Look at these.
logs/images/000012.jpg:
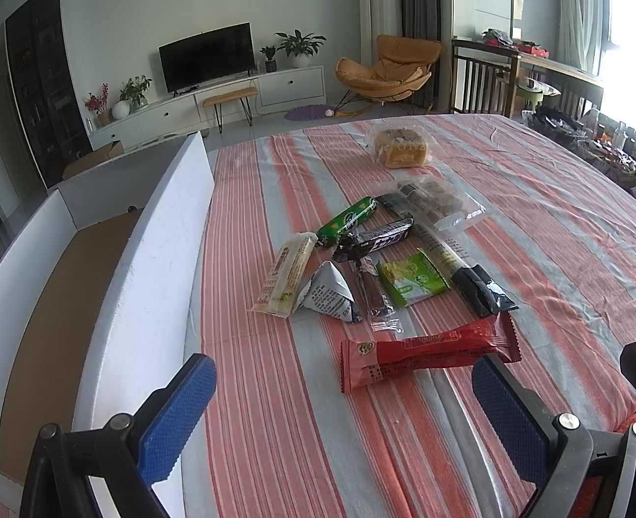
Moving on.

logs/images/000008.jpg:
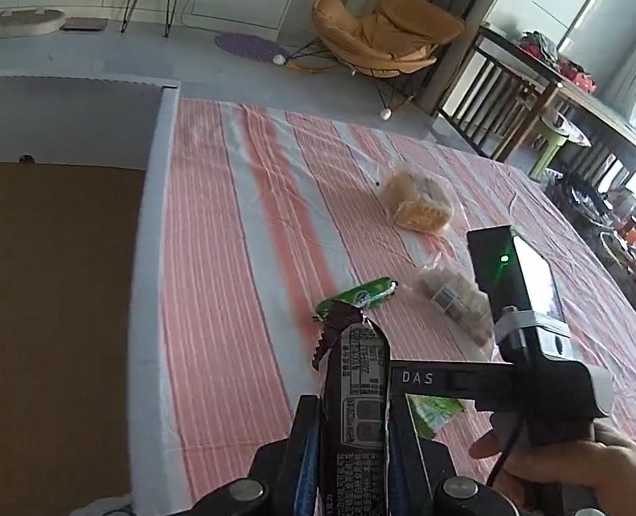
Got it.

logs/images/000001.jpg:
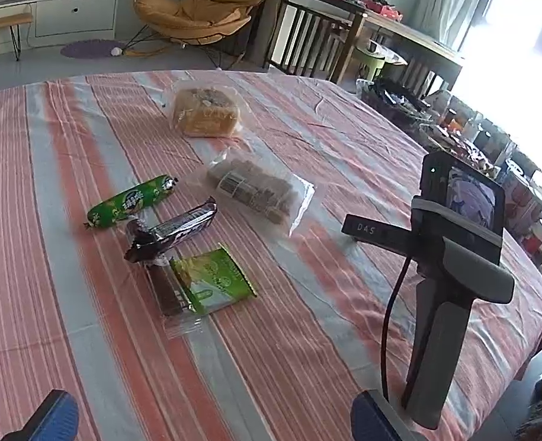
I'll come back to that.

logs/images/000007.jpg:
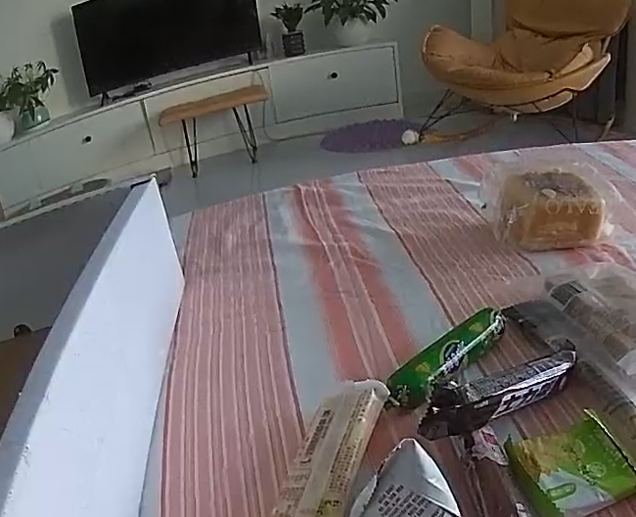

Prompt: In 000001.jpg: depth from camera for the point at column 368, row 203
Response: 18.5 inches.

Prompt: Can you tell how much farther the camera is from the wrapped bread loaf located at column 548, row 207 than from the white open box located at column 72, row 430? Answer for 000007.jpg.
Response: 8.0 inches.

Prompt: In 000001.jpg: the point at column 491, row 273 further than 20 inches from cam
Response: No.

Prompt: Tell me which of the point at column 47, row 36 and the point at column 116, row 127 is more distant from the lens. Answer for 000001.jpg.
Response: The point at column 47, row 36.

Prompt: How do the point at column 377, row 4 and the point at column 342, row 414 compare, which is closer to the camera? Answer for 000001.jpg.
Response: The point at column 342, row 414.

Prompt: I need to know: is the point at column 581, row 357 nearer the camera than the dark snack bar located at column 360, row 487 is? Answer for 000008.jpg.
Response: No.

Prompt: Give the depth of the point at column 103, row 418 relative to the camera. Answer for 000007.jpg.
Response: 10.8 inches.

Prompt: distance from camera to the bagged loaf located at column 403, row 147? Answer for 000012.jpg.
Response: 16.8 inches.

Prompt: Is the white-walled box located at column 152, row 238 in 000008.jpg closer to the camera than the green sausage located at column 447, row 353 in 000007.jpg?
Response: Yes.

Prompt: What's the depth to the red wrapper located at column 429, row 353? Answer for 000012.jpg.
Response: 7.4 inches.

